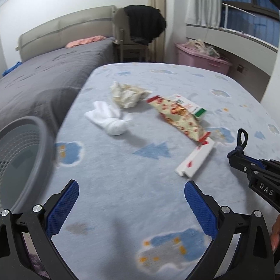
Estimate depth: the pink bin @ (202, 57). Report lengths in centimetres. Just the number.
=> 91.6
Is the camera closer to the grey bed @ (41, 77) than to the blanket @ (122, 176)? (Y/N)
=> N.
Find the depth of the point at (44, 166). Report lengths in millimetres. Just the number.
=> 157
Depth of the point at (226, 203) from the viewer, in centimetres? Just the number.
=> 14.4
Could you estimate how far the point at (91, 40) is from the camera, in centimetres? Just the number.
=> 137.0
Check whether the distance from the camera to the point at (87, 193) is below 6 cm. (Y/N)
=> N.
